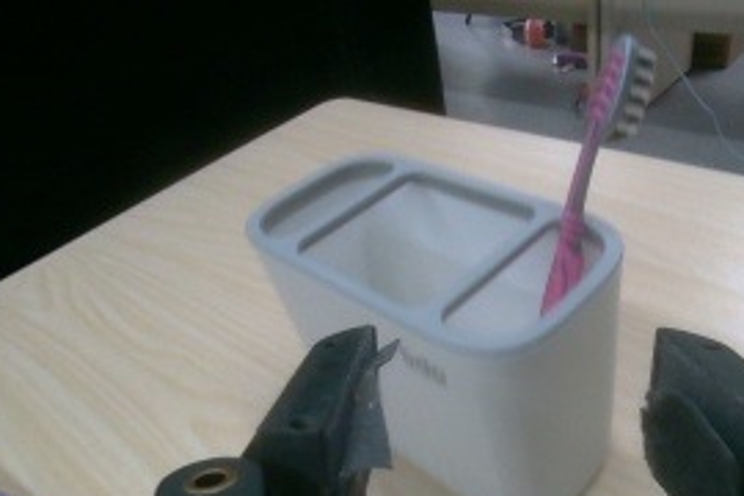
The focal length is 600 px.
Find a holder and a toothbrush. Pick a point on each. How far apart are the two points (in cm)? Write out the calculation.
Holder: pixel (456, 343), depth ≈ 17.6 cm
Toothbrush: pixel (585, 177), depth ≈ 20.4 cm
Difference in the image plane ≈ 7.1 cm
Depth difference = 20.4 - 17.6 = 2.8 cm
Distance = √(difference in the image plane² + depth difference²) = √(7.1² + 2.8²) = 7.6 cm
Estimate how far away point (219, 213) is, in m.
0.498
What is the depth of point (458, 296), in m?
0.194
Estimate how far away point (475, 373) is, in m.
0.180
